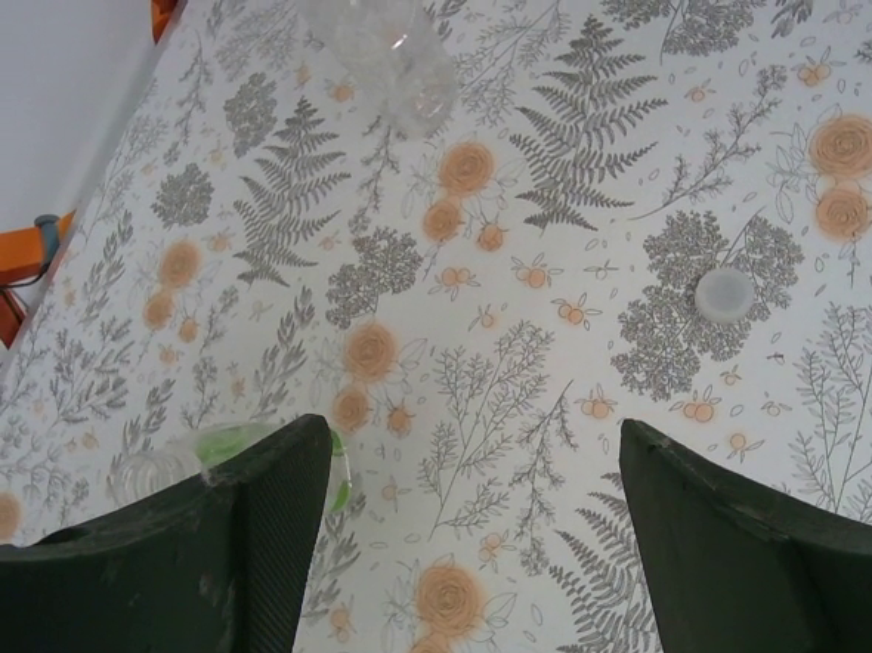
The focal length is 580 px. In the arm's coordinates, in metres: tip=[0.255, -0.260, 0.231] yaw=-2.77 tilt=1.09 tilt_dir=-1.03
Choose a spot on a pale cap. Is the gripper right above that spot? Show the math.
Pale cap: pixel (724, 293)
Where the gripper would land: (584, 452)
Gap right in the picture ≈ 0.086 m
Gap up in the picture ≈ 0.090 m
Picture right, in the arm's axes = (cos(yaw), sin(yaw)) = (cos(-2.77), sin(-2.77)) = (-0.932, -0.363)
Picture up, in the arm's axes = (-sin(yaw), cos(yaw)) = (0.363, -0.932)
Move = gap right × picture right + gap up × picture up = 0.086 × (-0.932, -0.363) + 0.090 × (0.363, -0.932) = (-0.047, -0.115) m
New position = tip + move = (0.255, -0.260) + (-0.047, -0.115) = (0.208, -0.375) m
Length of the move = √((-0.047)² + (-0.115)²) = 0.124 m
Lined up (within 0.02 m)? 0.124 ≥ 0.02, so no
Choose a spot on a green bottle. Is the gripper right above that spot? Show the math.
Green bottle: pixel (222, 446)
Where the gripper would land: (584, 452)
Gap right in the picture ≈ -0.170 m
Gap up in the picture ≈ 0.000 m
Picture right, in the arm's axes = (cos(yaw), sin(yaw)) = (cos(-2.77), sin(-2.77)) = (-0.932, -0.363)
Picture up, in the arm's axes = (-sin(yaw), cos(yaw)) = (0.363, -0.932)
Move = gap right × picture right + gap up × picture up = -0.170 × (-0.932, -0.363) + 0.000 × (0.363, -0.932) = (0.158, 0.062) m
New position = tip + move = (0.255, -0.260) + (0.158, 0.062) = (0.413, -0.198) m
Length of the move = √(0.158² + 0.062²) = 0.170 m
Lined up (within 0.02 m)? 0.170 ≥ 0.02, so no
